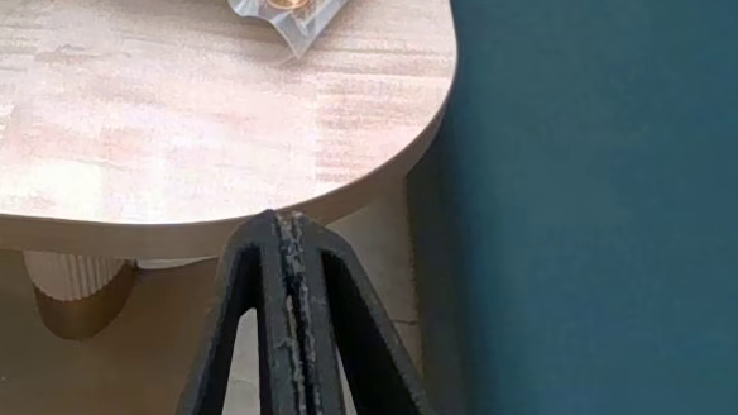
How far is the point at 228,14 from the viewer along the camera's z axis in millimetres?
391

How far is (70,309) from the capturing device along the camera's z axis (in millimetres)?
1000

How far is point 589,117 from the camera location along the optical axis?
89.2 centimetres

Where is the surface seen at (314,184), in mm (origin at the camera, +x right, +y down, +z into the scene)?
(-23, -9, 323)

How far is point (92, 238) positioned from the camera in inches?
11.81

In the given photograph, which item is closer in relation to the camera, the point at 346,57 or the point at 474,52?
the point at 346,57

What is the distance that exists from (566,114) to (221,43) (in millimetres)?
581

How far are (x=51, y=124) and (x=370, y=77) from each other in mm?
137

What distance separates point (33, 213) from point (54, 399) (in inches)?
29.75

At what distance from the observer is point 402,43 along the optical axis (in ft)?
1.24

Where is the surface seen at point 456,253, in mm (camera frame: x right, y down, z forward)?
(76, 45, 783)

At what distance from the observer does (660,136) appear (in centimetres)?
88.1

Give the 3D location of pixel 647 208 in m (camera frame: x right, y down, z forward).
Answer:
(0.246, 0.004, 0.803)

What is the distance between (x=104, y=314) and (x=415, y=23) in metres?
0.77

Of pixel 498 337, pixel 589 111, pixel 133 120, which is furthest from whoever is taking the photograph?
pixel 589 111

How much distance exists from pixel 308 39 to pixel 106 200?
0.12 metres

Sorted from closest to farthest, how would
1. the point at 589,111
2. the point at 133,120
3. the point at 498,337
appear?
the point at 133,120
the point at 498,337
the point at 589,111

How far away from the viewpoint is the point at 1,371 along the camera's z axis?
3.171ft

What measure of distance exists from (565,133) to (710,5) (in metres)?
0.33

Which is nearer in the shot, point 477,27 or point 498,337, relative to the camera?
point 498,337

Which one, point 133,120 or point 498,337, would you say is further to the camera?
point 498,337

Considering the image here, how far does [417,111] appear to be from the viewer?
0.35 meters

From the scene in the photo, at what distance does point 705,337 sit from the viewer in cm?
70.4
